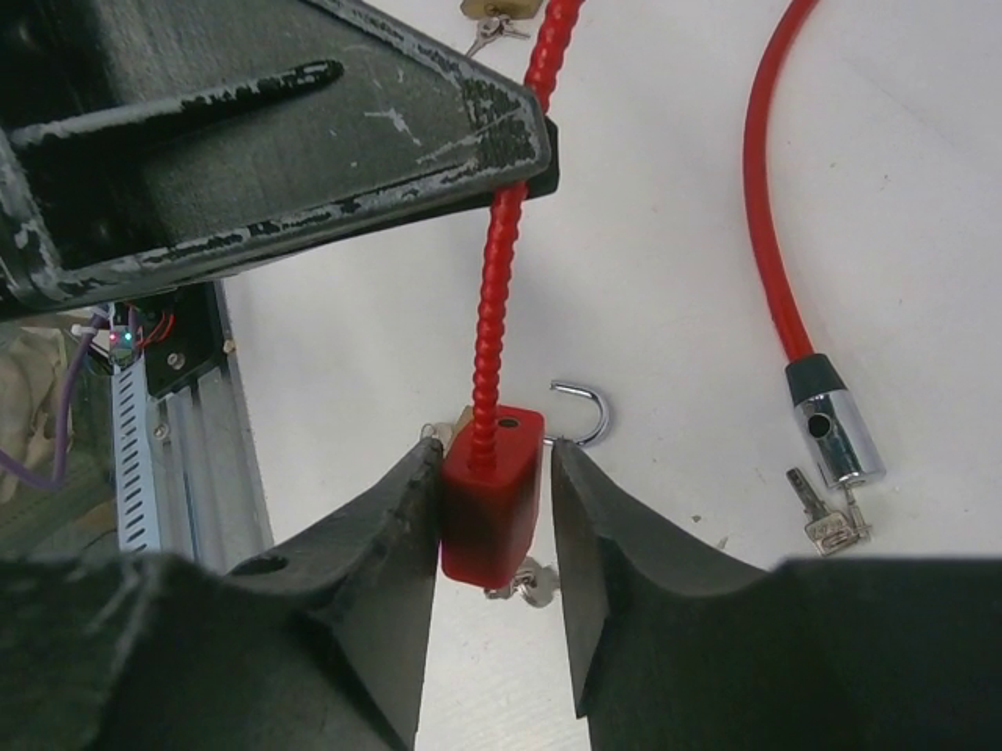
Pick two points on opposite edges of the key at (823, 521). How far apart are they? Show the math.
Real size ≈ 3.8 cm
Edges: (789, 473), (842, 548)
Apparent size = sqrt((842 - 789)^2 + (548 - 473)^2) = 92 px
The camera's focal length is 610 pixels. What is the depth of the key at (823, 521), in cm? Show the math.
Depth = focal length * real size / apparent size = 610 * 3.8 / 92 = 25.2 cm
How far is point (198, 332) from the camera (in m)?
0.474
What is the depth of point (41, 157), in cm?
9.1
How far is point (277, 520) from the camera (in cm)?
38.4
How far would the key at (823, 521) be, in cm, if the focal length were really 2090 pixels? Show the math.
Depth = focal length * real size / apparent size = 2090 * 3.8 / 92 = 86.3 cm
